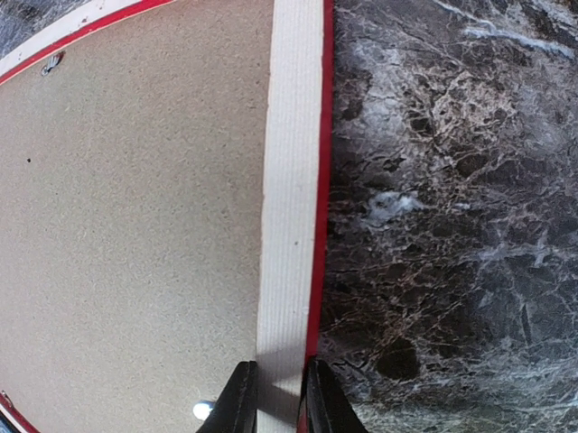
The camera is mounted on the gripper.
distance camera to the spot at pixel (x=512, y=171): 8.1 cm
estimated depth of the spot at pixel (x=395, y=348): 9.7 cm
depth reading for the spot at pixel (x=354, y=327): 10.1 cm
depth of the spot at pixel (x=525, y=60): 7.6 cm
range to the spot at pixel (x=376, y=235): 9.7 cm
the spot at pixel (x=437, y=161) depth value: 9.0 cm
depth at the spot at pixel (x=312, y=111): 9.3 cm
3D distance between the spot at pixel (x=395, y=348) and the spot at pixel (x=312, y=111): 8.5 cm
